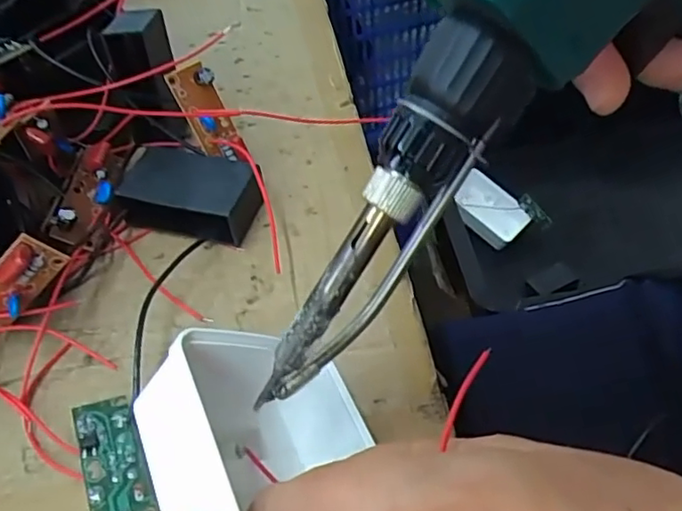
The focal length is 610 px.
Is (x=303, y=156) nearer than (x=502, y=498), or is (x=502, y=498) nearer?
(x=502, y=498)

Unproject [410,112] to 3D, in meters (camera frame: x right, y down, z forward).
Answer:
(0.015, -0.031, 0.133)

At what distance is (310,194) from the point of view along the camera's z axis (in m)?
0.24

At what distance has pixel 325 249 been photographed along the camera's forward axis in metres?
0.23

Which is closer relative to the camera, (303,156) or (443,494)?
(443,494)

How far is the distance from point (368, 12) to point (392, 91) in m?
0.22

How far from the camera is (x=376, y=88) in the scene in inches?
54.92

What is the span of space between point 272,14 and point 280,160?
113 mm

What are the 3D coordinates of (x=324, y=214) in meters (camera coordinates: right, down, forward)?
(-0.006, -0.016, 0.237)

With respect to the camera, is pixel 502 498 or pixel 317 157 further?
pixel 317 157

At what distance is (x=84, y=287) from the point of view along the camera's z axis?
223mm

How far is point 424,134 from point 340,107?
0.15 metres

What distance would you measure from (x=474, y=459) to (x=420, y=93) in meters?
0.08

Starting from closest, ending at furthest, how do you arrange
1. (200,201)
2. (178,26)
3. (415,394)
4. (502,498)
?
1. (502,498)
2. (415,394)
3. (200,201)
4. (178,26)

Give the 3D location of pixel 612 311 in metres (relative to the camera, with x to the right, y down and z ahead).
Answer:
(0.184, 0.038, 0.414)

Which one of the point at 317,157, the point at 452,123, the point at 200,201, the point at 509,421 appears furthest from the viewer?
the point at 509,421

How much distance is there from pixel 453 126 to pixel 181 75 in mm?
144

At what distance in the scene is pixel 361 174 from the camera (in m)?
0.25

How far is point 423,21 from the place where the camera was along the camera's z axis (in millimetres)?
1291

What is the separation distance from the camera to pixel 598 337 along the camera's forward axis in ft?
1.30

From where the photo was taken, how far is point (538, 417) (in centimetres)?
36.6

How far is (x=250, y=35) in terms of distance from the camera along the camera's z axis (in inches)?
12.30

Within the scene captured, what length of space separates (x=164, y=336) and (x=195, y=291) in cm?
2.0
